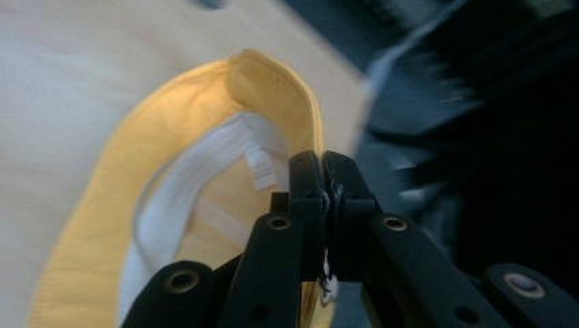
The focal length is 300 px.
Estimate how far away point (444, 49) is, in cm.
180.7
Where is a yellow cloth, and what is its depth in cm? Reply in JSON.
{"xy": [85, 249], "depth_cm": 20.2}
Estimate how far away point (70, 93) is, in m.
0.229
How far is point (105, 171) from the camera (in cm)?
22.1
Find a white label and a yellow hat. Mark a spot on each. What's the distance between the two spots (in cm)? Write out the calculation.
White label: at (258, 159), depth ≈ 27.8 cm
Yellow hat: at (201, 146), depth ≈ 25.9 cm
Difference across the image ≈ 4.9 cm
Depth difference = 27.8 − 25.9 = 1.9 cm
Straight-line distance = √(difference across the image² + depth difference²) = √(4.9² + 1.9²) = 5.3 cm
